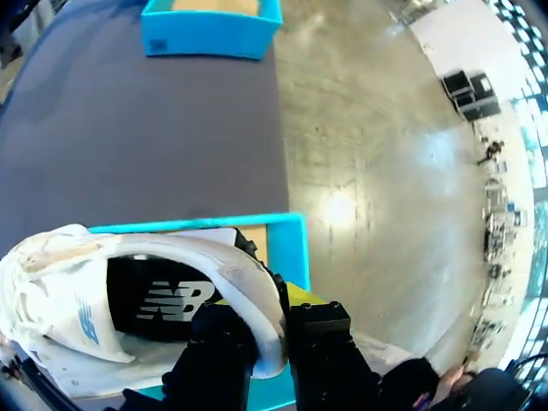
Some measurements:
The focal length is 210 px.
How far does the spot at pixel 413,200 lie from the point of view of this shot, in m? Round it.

1.8 meters

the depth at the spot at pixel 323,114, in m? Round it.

1.5 meters

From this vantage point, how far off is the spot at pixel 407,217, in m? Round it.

1.8 meters

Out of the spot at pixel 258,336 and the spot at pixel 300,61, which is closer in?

the spot at pixel 258,336

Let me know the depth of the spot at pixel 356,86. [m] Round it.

1.7 meters

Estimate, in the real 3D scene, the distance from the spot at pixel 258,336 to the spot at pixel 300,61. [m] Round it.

1.9 meters

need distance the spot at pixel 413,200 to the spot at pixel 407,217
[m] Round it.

0.2 meters

